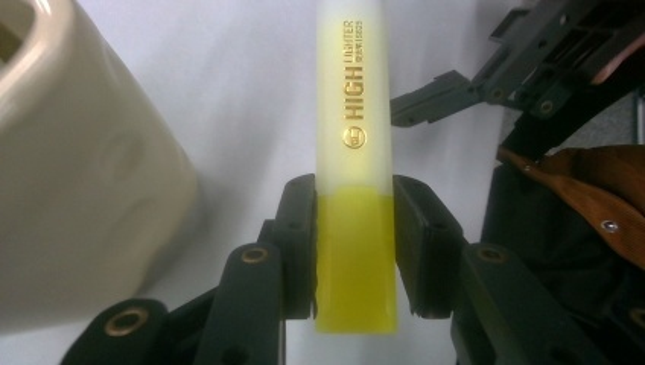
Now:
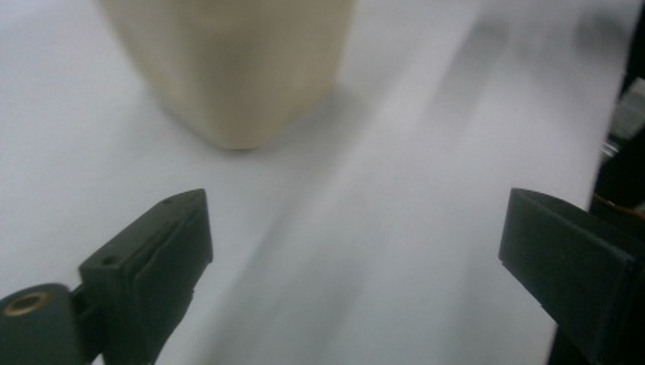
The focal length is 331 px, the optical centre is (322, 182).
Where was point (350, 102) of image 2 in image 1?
[224, 196]
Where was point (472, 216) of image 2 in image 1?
hidden
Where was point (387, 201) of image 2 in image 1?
hidden
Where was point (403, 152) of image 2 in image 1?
hidden
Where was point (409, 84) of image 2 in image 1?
[286, 151]
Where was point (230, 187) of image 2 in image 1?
hidden
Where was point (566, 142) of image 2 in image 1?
[455, 171]
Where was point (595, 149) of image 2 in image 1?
[484, 170]
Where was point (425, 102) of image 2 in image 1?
[305, 170]
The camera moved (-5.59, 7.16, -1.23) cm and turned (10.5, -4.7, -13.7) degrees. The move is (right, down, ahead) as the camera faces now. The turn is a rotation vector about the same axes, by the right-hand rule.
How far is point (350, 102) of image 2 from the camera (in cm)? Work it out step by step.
Same point in image 1: (224, 196)
Lens distortion: small
Without the rotation = (224, 196) rotated by (-10.5, 4.7, 13.7) degrees = (243, 236)
Shift in y = 236 - 102 = 134 px
Pixels from centre = 236 - 182 = 54 px
Depth = (focal length * move down - pixels from centre * move ahead) / shift = (331 * 7.16 - 54 * (-1.23)) / 134 = (2369.96 - (-66.42)) / 134 = 2436.38 / 134 = 18.2 cm
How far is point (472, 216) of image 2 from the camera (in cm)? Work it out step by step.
Same point in image 1: hidden, so can't triangulate
Depth: about 16.1 cm
